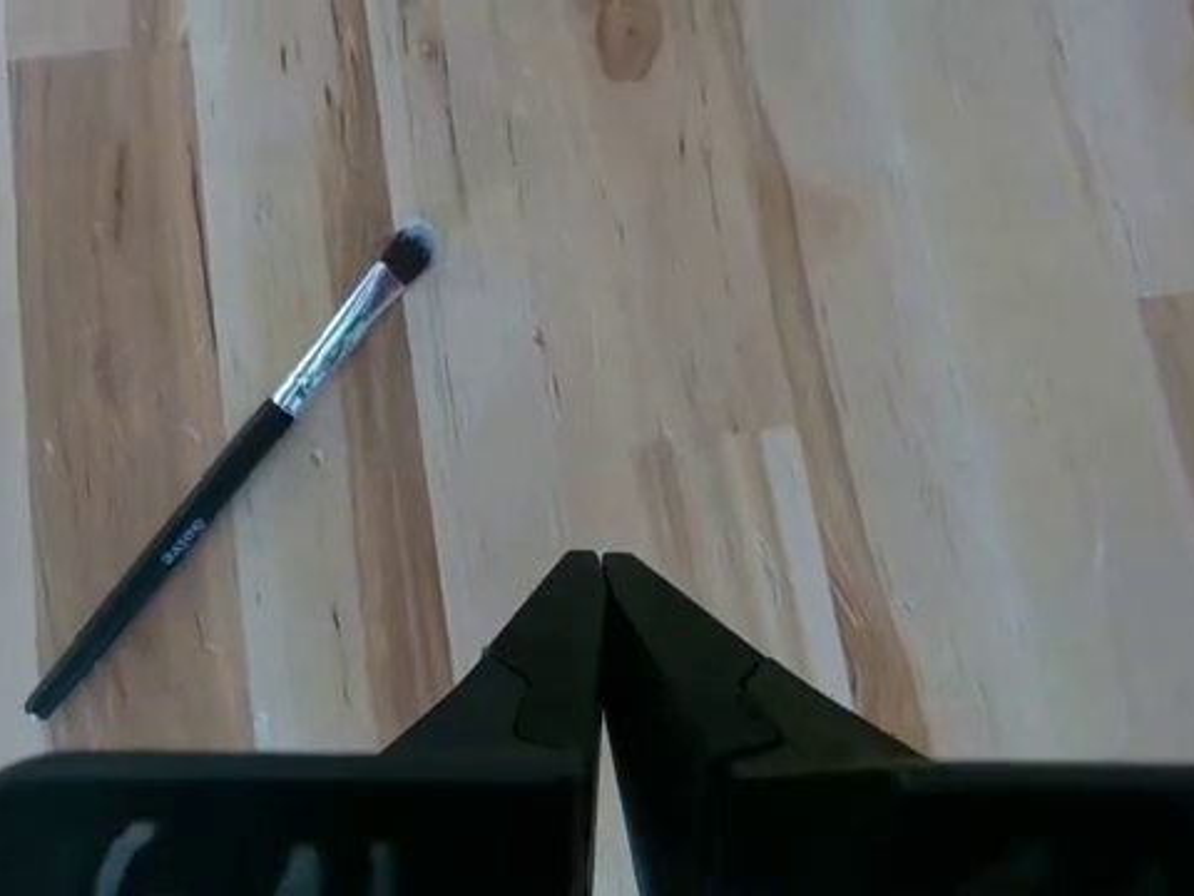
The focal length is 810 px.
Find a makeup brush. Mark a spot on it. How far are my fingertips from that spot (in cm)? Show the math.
Where the fingertips would meet: pixel (612, 596), depth ≈ 11.0 cm
Makeup brush: pixel (414, 247), depth ≈ 19.2 cm
Ahead = object depth - fingertip depth = 19.2 - 11.0 = 8.2 cm
Right of the fingertips ≈ -4.0 cm
Down from the fingertips ≈ -6.9 cm
Total distance = sqrt(ahead^2 + right^2 + down^2) = sqrt(8.2^2 + (-4.0)^2 + (-6.9)^2) = 11.4 cm
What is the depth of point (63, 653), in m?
0.17
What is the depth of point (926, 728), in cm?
18.2
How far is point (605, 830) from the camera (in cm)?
17.5
